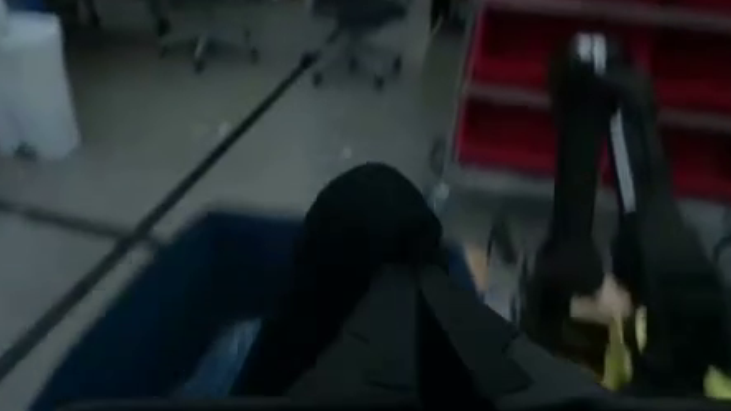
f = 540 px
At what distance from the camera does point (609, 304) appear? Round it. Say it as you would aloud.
sixty-three centimetres
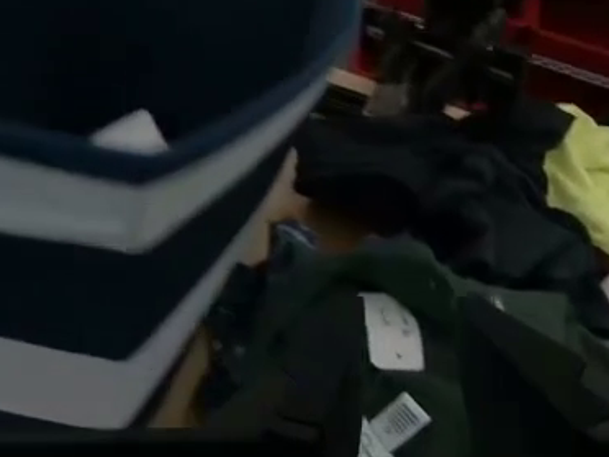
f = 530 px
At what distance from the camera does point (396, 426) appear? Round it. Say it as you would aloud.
twenty-seven centimetres
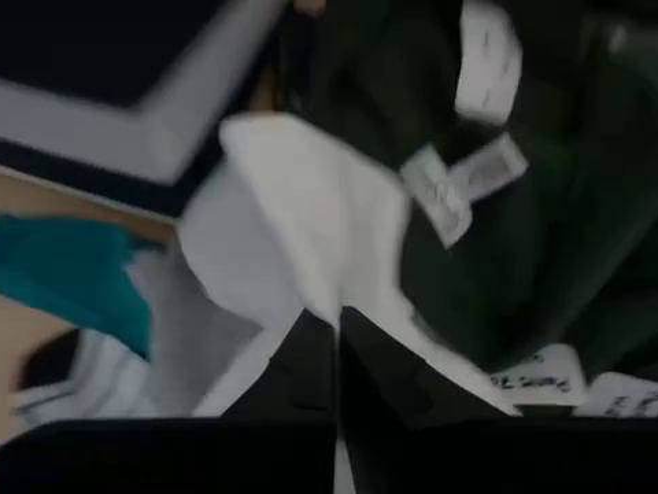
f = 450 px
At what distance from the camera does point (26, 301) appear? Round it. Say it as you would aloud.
twenty-seven centimetres
